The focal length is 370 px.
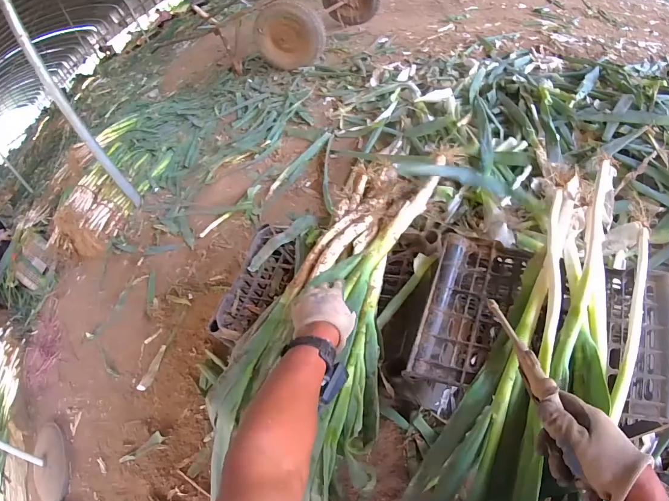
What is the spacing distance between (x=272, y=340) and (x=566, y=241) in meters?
0.565

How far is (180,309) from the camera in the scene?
1.260m

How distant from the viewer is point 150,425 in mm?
1013

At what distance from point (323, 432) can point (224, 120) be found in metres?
1.911

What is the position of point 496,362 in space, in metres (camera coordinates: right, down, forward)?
(0.237, 0.166, 0.492)

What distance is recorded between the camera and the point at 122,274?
60.22 inches

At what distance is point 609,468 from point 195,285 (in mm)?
1332

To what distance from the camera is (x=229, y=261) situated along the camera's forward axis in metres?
1.319

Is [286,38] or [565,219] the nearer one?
[565,219]

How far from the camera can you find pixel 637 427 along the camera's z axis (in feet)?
1.621

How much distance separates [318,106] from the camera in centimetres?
174.4

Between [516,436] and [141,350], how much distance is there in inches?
50.03

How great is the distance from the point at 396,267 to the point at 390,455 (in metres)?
0.436

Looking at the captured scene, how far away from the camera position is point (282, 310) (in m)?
0.712

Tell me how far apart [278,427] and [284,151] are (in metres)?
1.416

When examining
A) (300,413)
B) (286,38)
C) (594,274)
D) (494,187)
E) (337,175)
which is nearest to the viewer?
(300,413)

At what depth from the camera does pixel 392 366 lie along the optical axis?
1.957ft

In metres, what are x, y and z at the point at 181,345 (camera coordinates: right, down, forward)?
(-0.542, 0.307, 1.171)

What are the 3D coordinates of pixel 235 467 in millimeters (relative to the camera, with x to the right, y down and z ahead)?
(-97, 185, 279)

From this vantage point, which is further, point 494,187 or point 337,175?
point 337,175

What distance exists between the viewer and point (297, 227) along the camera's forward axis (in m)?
0.869

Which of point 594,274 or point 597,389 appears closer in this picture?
point 597,389

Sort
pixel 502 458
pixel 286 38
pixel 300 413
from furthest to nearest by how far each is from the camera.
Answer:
pixel 286 38 → pixel 502 458 → pixel 300 413
